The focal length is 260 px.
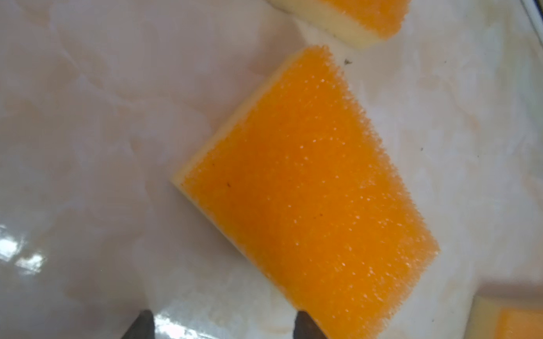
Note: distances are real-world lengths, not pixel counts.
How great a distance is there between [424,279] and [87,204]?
193mm

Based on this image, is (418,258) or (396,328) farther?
(396,328)

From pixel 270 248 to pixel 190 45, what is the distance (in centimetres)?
7.6

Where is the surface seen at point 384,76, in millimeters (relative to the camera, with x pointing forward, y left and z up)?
(145, -54, 43)

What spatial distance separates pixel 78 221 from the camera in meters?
0.079

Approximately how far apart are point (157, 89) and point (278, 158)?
0.049 metres

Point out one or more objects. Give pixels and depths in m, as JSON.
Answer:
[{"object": "orange sponge", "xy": [303, 202], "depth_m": 0.103}]

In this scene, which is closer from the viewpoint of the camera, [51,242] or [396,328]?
[51,242]

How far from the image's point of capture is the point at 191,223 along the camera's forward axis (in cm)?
10.0

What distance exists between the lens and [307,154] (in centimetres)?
10.2

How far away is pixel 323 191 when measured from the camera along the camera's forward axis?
0.357 feet

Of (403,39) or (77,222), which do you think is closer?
(77,222)

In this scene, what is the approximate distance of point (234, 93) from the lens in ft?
0.343

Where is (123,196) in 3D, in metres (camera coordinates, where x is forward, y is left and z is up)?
(0.086, 0.053, -0.009)

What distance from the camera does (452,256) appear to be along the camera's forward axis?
19.2cm

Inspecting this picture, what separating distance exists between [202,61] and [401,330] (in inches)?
7.25

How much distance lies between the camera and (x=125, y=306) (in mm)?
90

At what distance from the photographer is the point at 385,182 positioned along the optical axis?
0.126 metres
